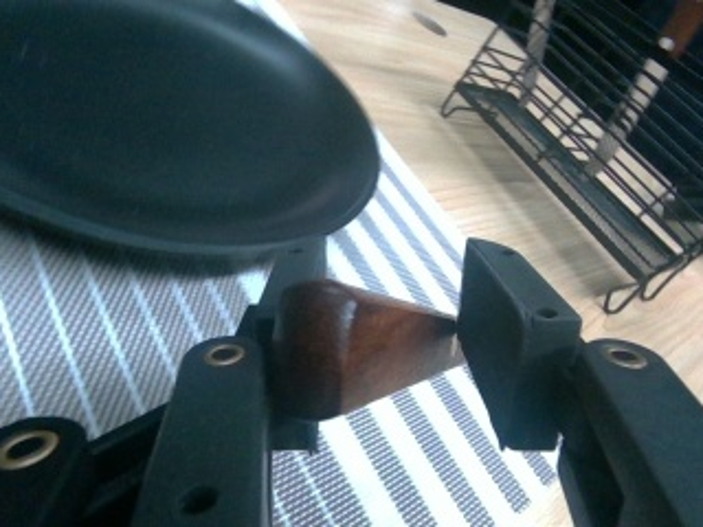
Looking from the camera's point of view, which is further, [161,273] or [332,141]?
[332,141]

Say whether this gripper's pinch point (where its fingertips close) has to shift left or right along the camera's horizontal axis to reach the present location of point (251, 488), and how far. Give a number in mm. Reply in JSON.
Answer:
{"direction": "left", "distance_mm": 20}

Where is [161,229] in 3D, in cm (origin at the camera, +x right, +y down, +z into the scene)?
(-6.2, -1.1, 15.5)

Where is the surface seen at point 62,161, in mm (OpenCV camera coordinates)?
(-106, -38, 174)

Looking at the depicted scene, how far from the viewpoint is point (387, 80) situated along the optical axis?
392 millimetres

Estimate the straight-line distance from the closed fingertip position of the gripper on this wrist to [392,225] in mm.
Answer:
151

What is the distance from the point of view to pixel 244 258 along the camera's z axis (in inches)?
7.73

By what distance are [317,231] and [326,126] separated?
96mm

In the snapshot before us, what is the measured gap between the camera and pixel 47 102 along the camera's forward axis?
0.621 ft

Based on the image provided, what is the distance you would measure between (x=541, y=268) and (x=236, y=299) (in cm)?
21.0

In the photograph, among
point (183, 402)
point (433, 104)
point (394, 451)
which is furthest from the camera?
point (433, 104)

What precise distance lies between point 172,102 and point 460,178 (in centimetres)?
19.6

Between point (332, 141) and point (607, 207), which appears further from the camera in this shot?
point (607, 207)

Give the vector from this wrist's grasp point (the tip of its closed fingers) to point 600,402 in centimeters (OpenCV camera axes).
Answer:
(2.3, 1.1, -5.1)

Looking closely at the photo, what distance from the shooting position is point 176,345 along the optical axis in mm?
158

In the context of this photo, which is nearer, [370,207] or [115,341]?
[115,341]

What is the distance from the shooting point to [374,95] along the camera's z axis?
0.36 meters

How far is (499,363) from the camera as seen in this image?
0.08 meters

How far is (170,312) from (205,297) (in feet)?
0.05

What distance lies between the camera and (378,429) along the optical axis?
0.570ft

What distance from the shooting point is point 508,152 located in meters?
0.41

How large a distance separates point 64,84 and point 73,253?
0.283 feet

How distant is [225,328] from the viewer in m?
0.17

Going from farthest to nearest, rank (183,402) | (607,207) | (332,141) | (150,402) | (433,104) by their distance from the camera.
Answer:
(433,104) → (607,207) → (332,141) → (150,402) → (183,402)

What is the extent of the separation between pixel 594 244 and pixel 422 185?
16.3 cm

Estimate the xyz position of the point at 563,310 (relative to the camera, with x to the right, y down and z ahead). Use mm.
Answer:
(33, 7, 75)

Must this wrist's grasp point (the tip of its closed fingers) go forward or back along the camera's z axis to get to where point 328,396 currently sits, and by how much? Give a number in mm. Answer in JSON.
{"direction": "back", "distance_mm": 40}
